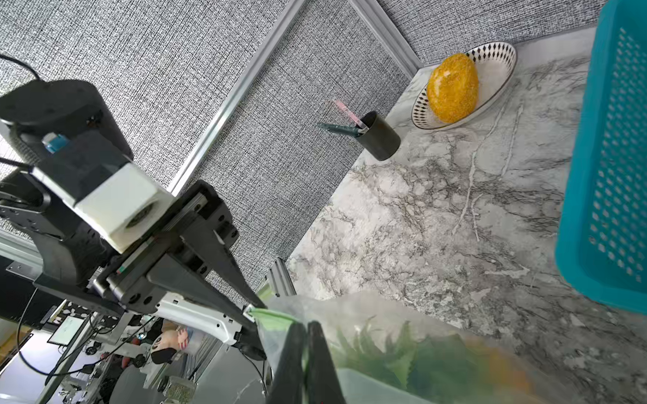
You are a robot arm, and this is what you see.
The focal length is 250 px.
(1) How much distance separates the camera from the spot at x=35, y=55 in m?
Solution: About 0.507 m.
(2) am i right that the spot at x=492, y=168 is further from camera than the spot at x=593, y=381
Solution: Yes.
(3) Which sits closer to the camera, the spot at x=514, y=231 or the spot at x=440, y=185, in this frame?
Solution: The spot at x=514, y=231.
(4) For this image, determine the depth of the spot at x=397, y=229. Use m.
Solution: About 0.524 m.
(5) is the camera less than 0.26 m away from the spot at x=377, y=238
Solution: No.
